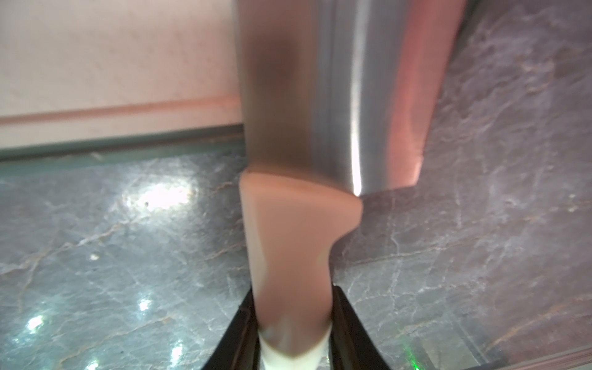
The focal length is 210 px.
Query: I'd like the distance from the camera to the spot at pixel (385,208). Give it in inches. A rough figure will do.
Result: Approximately 3 inches.
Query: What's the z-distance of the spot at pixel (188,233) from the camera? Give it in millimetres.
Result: Approximately 75 millimetres.
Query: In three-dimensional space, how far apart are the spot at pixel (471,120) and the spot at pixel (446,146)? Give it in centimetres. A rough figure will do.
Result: Approximately 1 centimetre.
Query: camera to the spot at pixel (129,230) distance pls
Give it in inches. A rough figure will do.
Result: Approximately 3 inches.
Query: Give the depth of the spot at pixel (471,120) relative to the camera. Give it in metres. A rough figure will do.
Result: Approximately 0.07 metres.
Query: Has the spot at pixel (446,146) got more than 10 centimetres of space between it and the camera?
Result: No.
